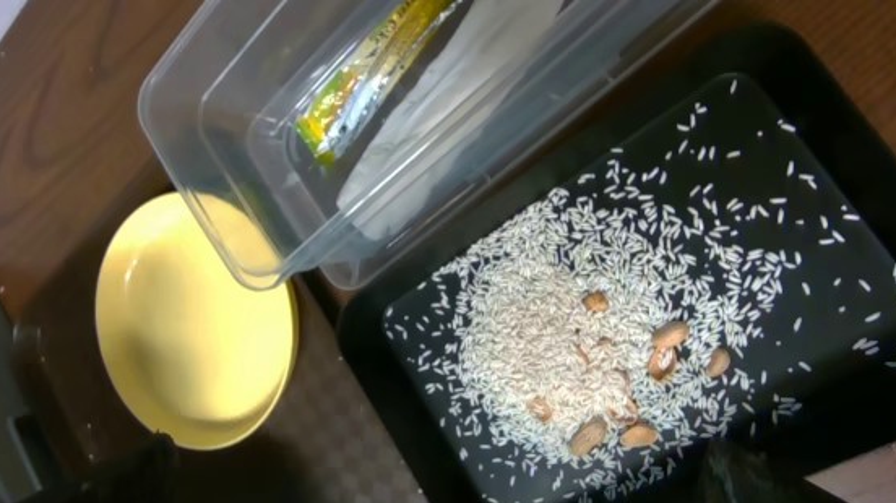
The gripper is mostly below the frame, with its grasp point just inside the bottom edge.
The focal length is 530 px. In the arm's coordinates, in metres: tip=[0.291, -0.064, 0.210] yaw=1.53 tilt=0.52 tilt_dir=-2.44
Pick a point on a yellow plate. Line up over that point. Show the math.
Yellow plate: at (198, 333)
Going straight down, the gripper lands at: (573, 332)
Offset right in the image: about -0.275 m
Offset up in the image: about -0.017 m
Image right, in the arm's axes = (cos(yaw), sin(yaw)) = (cos(1.53), sin(1.53)) = (0.041, 0.999)
Image up, in the arm's axes = (-sin(yaw), cos(yaw)) = (-0.999, 0.041)
Move = offset right * image right + offset up * image up = -0.275 * (0.041, 0.999) + (-0.017) * (-0.999, 0.041) = (0.006, -0.275) m
New position = tip + move = (0.291, -0.064) + (0.006, -0.275) = (0.297, -0.339) m
Length of the move = sqrt(0.006^2 + (-0.275)^2) = 0.275 m
Already lined up (within 0.02 m)? 0.275 >= 0.02, so no
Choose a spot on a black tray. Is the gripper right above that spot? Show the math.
Black tray: at (877, 406)
Going straight down, the gripper lands at: (573, 332)
Offset right in the image: about 0.139 m
Offset up in the image: about -0.027 m
Image right, in the arm's axes = (cos(yaw), sin(yaw)) = (cos(1.53), sin(1.53)) = (0.041, 0.999)
Image up, in the arm's axes = (-sin(yaw), cos(yaw)) = (-0.999, 0.041)
Move = offset right * image right + offset up * image up = 0.139 * (0.041, 0.999) + (-0.027) * (-0.999, 0.041) = (0.033, 0.138) m
New position = tip + move = (0.291, -0.064) + (0.033, 0.138) = (0.324, 0.074) m
Length of the move = sqrt(0.033^2 + 0.138^2) = 0.142 m
Lined up (within 0.02 m)? 0.142 >= 0.02, so no
